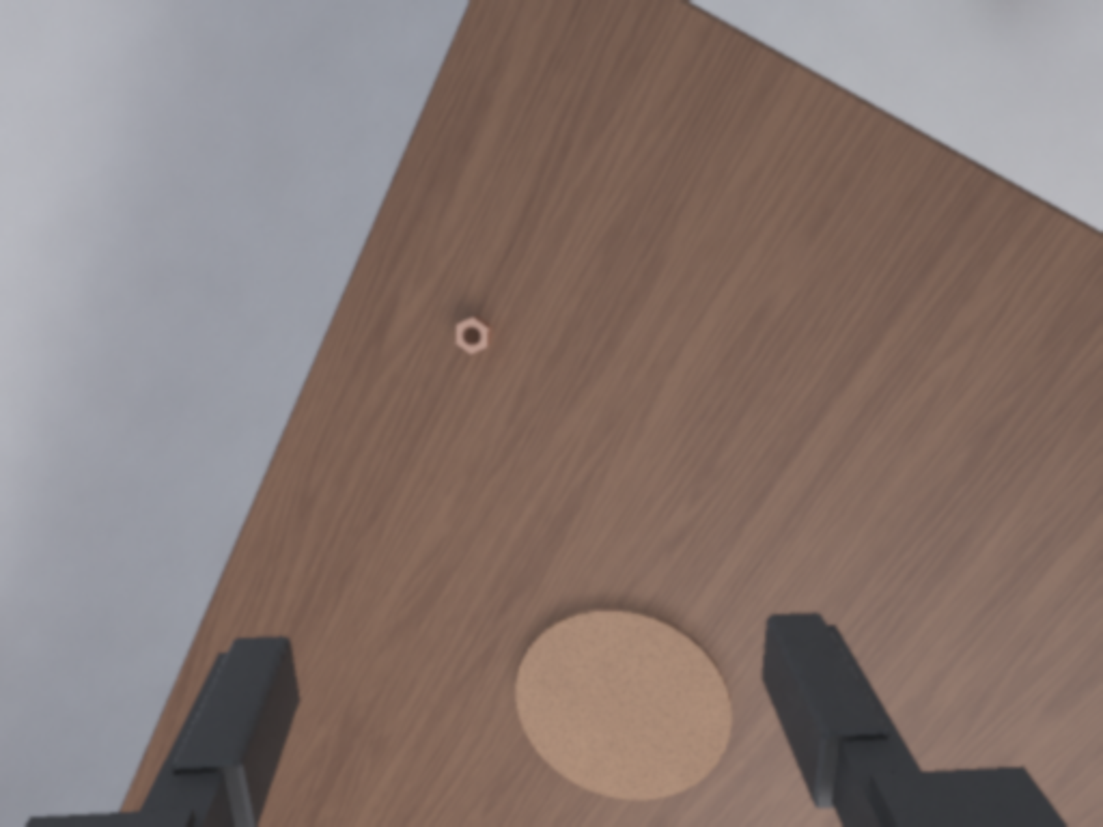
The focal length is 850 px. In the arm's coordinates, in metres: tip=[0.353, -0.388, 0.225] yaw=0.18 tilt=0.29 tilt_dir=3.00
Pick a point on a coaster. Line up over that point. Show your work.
Coaster: pixel (623, 703)
Spot straight below the gripper: (670, 352)
Gap right in the picture ≈ -0.017 m
Gap up in the picture ≈ -0.157 m
Picture right, in the arm's axes = (cos(yaw), sin(yaw)) = (cos(0.18), sin(0.18)) = (0.984, 0.179)
Picture up, in the arm's axes = (-sin(yaw), cos(yaw)) = (-0.179, 0.984)
Move = gap right × picture right + gap up × picture up = -0.017 × (0.984, 0.179) + (-0.157) × (-0.179, 0.984) = (0.011, -0.158) m
Goal = tip + move = (0.353, -0.388) + (0.011, -0.158) = (0.364, -0.546) m
Length of the move = √(0.011² + (-0.158)²) = 0.158 m
Lined up already (within 0.02 m)? 0.158 ≥ 0.02, so no
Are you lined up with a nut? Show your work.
Nut: pixel (464, 337)
Spot straight below the gripper: (670, 352)
Gap right in the picture ≈ -0.082 m
Gap up in the picture ≈ 0.006 m
Picture right, in the arm's axes = (cos(yaw), sin(yaw)) = (cos(0.18), sin(0.18)) = (0.984, 0.179)
Picture up, in the arm's axes = (-sin(yaw), cos(yaw)) = (-0.179, 0.984)
Move = gap right × picture right + gap up × picture up = -0.082 × (0.984, 0.179) + 0.006 × (-0.179, 0.984) = (-0.082, -0.009) m
Goal = tip + move = (0.353, -0.388) + (-0.082, -0.009) = (0.271, -0.397) m
Length of the move = √((-0.082)² + (-0.009)²) = 0.082 m
Lined up (within 0.02 m)? 0.082 ≥ 0.02, so no
